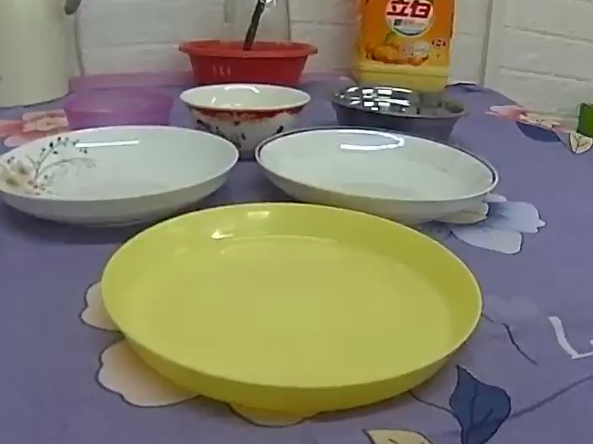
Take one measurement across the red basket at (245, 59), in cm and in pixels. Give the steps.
Real span ≈ 15.0 cm
Edges: (189, 62), (306, 63)
Apparent span = √((306 - 189)² + (63 - 62)²) = 117 px
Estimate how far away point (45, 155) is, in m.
0.465
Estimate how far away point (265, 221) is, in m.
0.376
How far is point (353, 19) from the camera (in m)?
0.916
